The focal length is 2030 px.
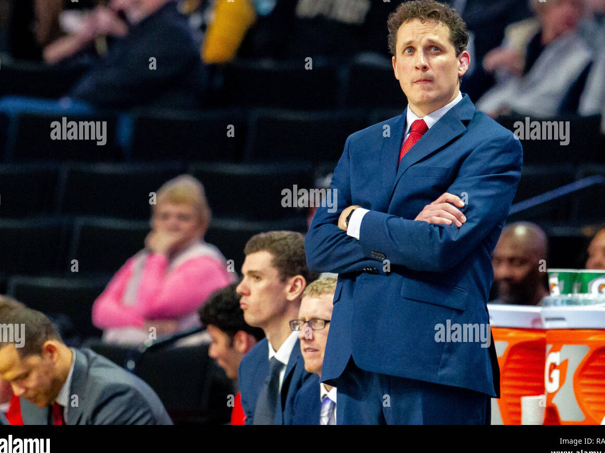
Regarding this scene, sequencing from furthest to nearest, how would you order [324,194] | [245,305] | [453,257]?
[324,194]
[245,305]
[453,257]

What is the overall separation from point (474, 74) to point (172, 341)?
111 inches

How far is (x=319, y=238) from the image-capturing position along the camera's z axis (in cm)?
404

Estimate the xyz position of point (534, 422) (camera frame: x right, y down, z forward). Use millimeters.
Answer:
(497, 422, 4351)

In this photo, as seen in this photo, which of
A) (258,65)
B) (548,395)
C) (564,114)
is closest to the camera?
(548,395)

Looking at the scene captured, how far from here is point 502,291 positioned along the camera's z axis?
6.46 m

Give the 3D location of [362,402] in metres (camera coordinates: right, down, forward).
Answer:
(0.11, 0.33, 3.76)

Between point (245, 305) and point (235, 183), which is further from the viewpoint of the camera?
point (235, 183)

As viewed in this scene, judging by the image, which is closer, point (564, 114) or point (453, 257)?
point (453, 257)

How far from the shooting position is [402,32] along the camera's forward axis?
3.94m

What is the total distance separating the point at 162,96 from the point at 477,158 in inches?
267

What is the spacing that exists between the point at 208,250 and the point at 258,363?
262cm

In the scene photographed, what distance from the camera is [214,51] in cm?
1037

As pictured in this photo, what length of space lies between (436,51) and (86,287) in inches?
191

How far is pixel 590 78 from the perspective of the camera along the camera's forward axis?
8.74 m

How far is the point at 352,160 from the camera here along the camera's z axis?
4082 millimetres

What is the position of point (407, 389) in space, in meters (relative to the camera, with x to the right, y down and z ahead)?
(0.19, 0.29, 3.66)

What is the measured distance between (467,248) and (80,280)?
5082mm

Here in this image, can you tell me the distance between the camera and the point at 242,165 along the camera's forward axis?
916 cm

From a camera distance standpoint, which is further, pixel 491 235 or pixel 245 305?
pixel 245 305

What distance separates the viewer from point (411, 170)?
12.6 ft

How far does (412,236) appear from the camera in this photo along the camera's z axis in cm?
366

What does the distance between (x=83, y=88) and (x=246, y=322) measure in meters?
4.45
